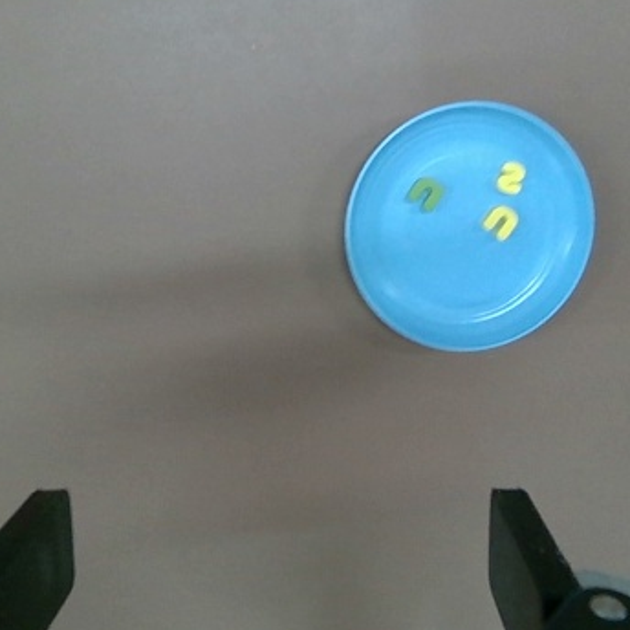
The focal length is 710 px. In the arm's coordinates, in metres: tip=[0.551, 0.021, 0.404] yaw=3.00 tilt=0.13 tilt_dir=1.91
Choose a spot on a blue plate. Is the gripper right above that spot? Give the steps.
Blue plate: at (471, 211)
Going straight down, the gripper lands at: (284, 213)
Error right in the picture ≈ 0.150 m
Error up in the picture ≈ -0.002 m
Picture right, in the arm's axes = (cos(yaw), sin(yaw)) = (cos(3.00), sin(3.00)) = (-0.990, 0.141)
Picture up, in the arm's axes = (-sin(yaw), cos(yaw)) = (-0.141, -0.990)
Move = error right × picture right + error up × picture up = 0.150 × (-0.990, 0.141) + (-0.002) × (-0.141, -0.990) = (-0.148, 0.023) m
Target = tip + move = (0.551, 0.021) + (-0.148, 0.023) = (0.403, 0.044) m
Distance to move = √((-0.148)² + 0.023²) = 0.150 m
Lined up (within 0.02 m)? 0.150 ≥ 0.02, so no
